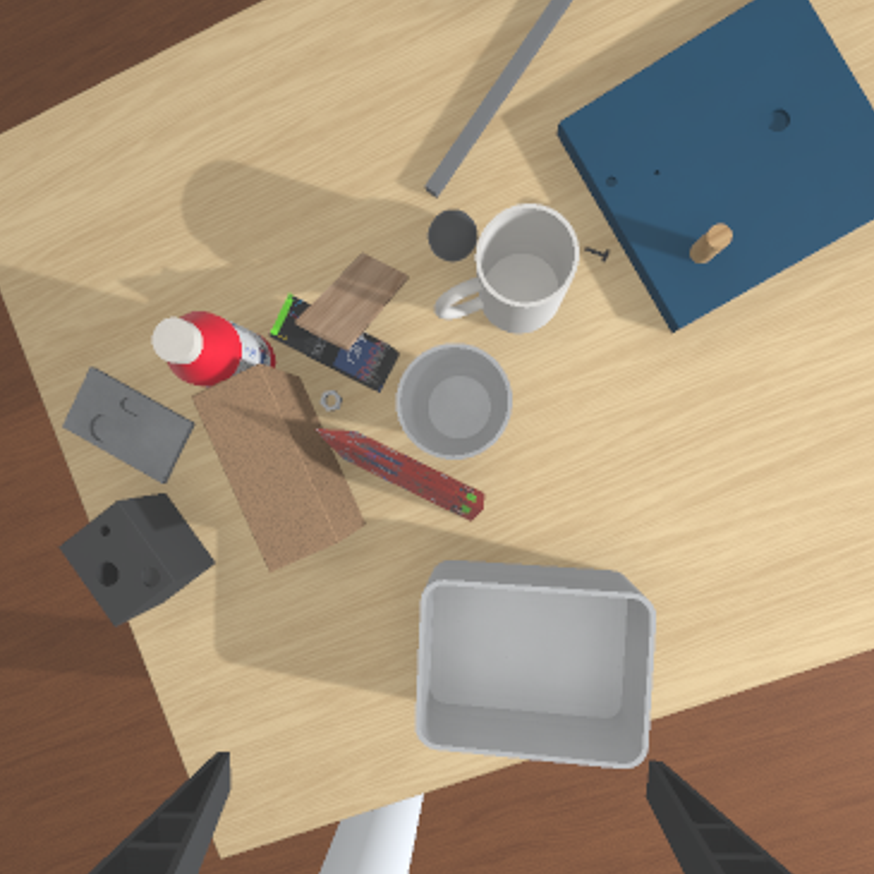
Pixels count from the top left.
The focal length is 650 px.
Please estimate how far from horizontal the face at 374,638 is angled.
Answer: 0°
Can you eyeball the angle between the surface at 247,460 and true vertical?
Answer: 90°
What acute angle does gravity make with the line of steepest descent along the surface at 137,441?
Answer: 90°
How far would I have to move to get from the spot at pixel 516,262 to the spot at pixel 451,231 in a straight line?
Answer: 6cm
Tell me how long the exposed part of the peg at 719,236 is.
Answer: 4cm
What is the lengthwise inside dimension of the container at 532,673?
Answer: 16cm
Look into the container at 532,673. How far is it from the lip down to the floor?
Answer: 8cm
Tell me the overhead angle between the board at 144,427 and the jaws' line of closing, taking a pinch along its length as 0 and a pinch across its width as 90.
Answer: 27°
